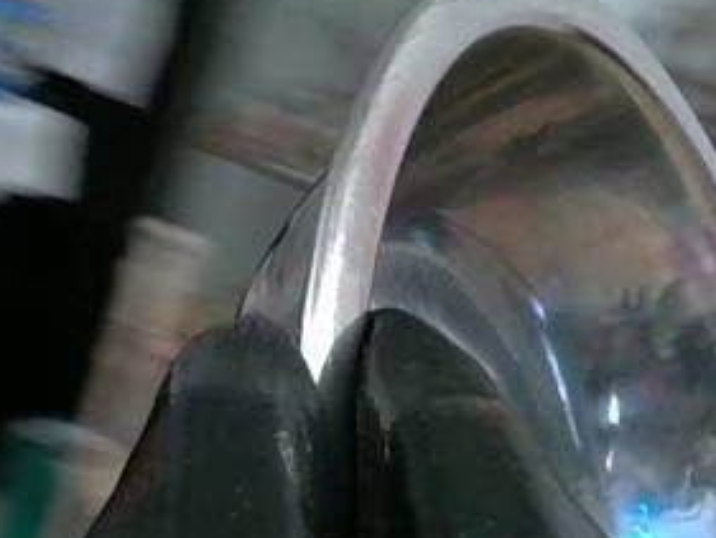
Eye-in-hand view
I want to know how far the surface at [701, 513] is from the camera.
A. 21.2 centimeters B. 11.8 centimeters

A.

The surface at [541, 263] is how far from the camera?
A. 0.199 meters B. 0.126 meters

A.

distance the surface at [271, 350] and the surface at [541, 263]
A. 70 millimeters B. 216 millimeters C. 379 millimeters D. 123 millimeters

D.

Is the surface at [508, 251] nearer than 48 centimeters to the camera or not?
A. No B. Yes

B.

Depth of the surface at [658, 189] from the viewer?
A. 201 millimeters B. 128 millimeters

A.

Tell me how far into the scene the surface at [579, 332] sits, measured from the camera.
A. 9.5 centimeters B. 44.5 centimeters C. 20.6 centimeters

C.

